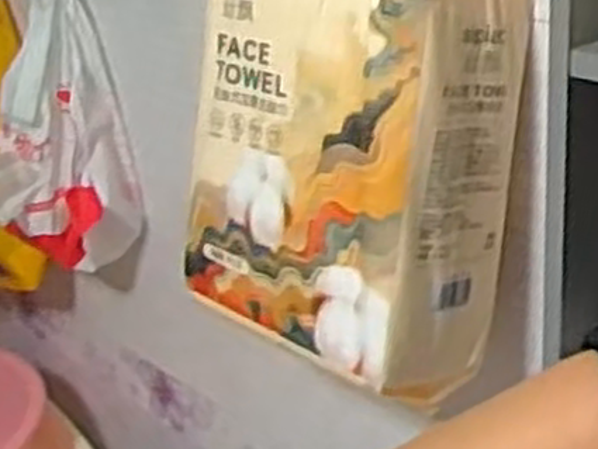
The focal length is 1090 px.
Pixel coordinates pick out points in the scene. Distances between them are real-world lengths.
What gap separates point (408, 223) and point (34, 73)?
502 millimetres

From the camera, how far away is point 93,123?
1025mm

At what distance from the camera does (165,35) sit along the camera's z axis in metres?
0.995

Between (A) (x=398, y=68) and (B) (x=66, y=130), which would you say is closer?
(A) (x=398, y=68)

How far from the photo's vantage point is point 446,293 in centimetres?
66.7

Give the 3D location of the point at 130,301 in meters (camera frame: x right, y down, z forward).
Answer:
(-0.175, 0.080, 1.137)

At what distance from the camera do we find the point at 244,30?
69.9cm

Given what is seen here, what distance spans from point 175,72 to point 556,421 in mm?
751

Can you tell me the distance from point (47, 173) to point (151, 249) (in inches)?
5.58

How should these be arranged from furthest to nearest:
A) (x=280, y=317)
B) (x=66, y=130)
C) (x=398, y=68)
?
1. (x=66, y=130)
2. (x=280, y=317)
3. (x=398, y=68)

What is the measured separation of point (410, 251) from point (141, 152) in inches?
19.12

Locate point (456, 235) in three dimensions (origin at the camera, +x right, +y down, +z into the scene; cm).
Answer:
(9.5, 0.7, 65.4)

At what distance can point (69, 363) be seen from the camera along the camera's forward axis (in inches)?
50.56

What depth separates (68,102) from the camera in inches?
39.46

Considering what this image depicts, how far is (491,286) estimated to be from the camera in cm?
69.2

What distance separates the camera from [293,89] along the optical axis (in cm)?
67.1

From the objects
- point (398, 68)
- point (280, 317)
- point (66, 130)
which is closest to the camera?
point (398, 68)

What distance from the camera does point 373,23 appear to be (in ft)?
2.041

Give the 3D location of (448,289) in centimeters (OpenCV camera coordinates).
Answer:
(9.1, 3.9, 66.5)

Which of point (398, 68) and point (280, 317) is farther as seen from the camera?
point (280, 317)

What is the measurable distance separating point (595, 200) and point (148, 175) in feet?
1.787

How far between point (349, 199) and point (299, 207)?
0.048 m
